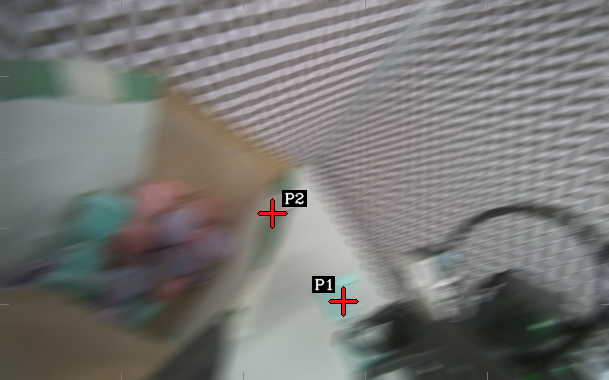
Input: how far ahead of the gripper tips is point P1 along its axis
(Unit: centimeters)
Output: ~11.4 cm
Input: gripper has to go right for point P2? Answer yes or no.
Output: no
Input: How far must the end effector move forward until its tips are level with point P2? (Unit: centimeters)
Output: ~16.6 cm
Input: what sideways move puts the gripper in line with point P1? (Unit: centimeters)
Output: 3.2 cm to the right
